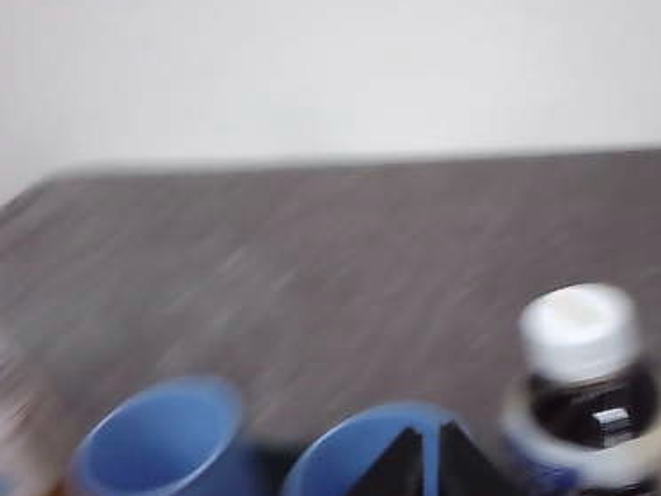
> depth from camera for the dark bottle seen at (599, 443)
23.8 centimeters
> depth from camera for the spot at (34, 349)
73.8 centimeters
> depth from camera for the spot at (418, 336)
59.3 centimeters
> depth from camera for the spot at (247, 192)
88.3 centimeters
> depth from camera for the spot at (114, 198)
96.8 centimeters
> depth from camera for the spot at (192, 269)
77.5 centimeters
